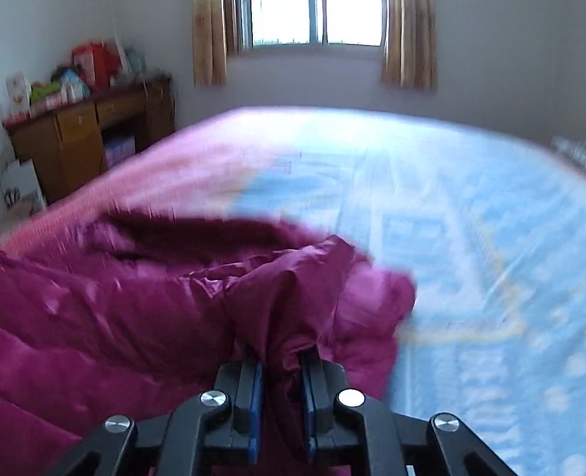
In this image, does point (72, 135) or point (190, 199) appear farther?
point (72, 135)

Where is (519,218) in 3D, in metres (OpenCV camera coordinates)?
(0.396, -0.039, 0.443)

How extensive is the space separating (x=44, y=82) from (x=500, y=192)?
2.31m

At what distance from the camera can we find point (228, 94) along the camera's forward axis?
190.7 cm

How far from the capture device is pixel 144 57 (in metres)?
1.85

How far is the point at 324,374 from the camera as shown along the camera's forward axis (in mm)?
88

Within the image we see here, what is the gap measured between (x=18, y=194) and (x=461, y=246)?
6.507 feet

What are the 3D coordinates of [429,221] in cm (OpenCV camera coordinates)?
(20.2, -2.5, 43.2)

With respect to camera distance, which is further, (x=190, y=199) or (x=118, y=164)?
(x=118, y=164)

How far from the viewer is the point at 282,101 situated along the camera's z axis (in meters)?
1.87

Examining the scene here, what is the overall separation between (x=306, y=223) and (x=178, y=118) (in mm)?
2015

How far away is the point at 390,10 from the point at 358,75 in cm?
47.3

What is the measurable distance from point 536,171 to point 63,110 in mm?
1935

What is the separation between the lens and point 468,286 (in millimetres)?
308

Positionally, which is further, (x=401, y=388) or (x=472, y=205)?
(x=472, y=205)

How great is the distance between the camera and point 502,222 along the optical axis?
43.0 centimetres

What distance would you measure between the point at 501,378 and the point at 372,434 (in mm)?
226

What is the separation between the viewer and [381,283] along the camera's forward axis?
25.4cm

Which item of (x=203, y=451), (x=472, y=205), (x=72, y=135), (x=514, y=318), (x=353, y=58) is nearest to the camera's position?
(x=203, y=451)

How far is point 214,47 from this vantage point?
1.68 m

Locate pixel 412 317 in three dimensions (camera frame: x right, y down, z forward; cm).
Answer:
(11.3, 7.4, 27.4)

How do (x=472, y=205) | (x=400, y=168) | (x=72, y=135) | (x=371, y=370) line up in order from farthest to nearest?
(x=72, y=135) > (x=400, y=168) > (x=472, y=205) > (x=371, y=370)

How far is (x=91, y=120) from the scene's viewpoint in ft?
4.46
